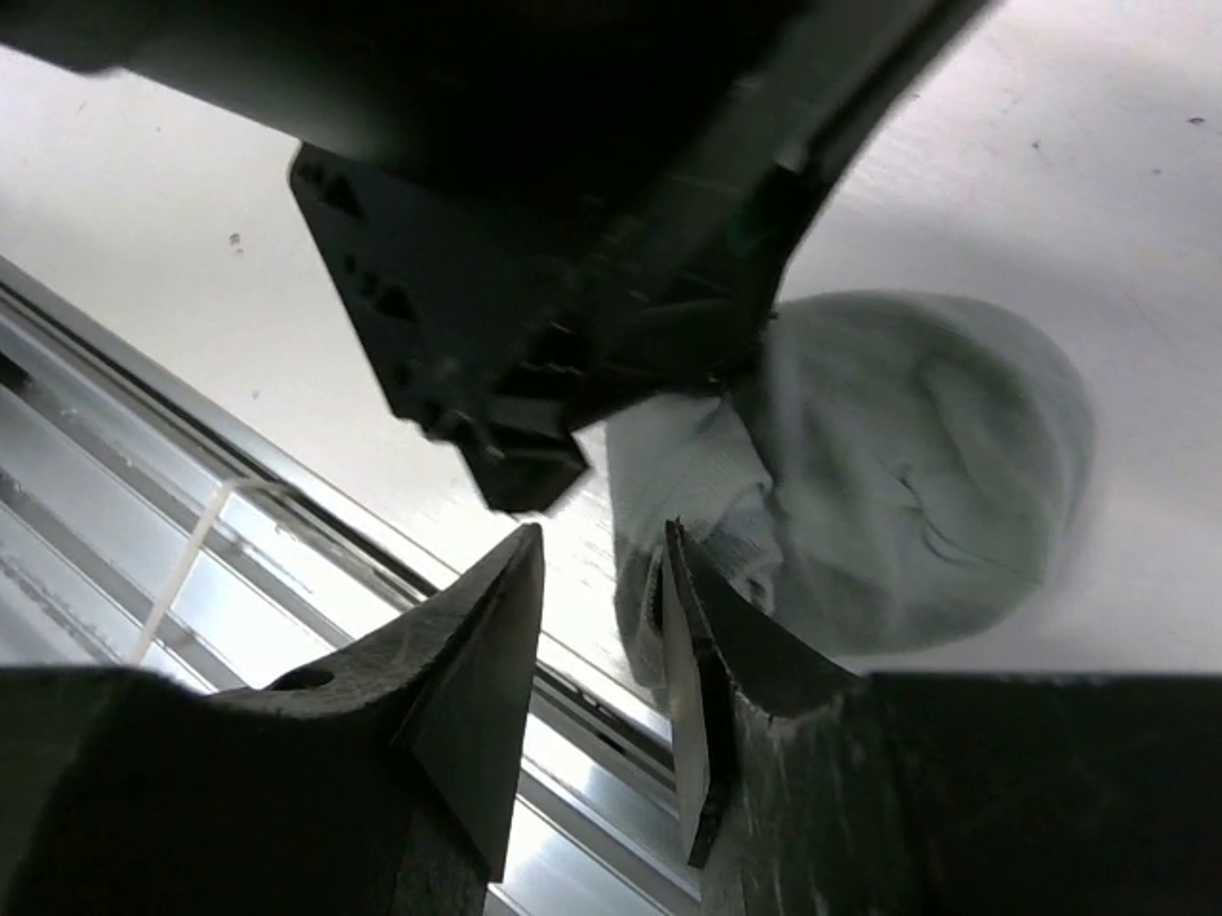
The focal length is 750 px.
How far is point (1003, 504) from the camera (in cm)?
14.7
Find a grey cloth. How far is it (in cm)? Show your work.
Position in the image: (884, 485)
Endpoints: (613, 509), (1093, 440)
Apparent size = sqrt((1093 - 613)**2 + (509 - 440)**2) = 485 px
Physical size ~ 10.4 cm
Depth = focal length * physical size / apparent size = 750 * 10.4 / 485 = 16.1 cm
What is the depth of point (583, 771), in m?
0.17
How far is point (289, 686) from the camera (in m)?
0.07
